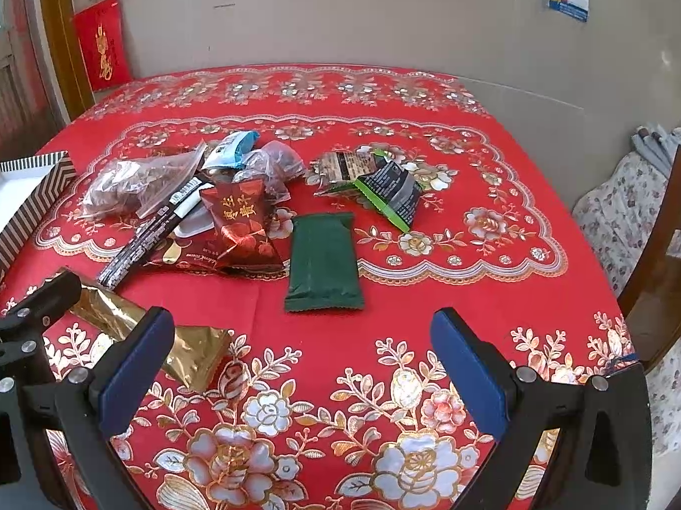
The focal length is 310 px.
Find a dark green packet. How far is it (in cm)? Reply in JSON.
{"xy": [323, 264], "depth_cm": 21.7}
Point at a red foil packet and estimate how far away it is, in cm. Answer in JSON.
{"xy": [243, 227], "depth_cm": 22.0}
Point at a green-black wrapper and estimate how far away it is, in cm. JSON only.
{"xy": [385, 187], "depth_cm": 24.9}
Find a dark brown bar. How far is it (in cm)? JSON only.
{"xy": [151, 232], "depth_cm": 22.7}
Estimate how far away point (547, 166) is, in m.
0.72
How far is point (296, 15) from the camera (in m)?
0.57
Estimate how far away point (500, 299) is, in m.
0.19
